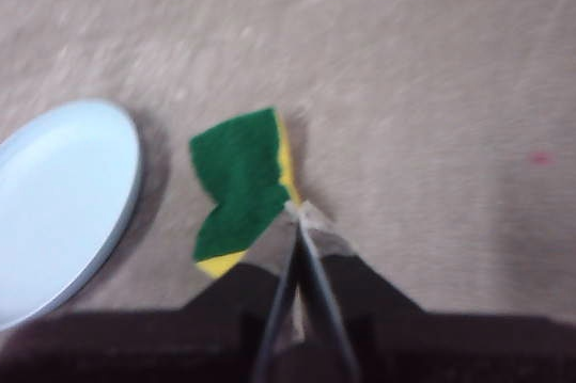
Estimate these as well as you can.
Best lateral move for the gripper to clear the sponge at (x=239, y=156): right.
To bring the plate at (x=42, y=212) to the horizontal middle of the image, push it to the right.
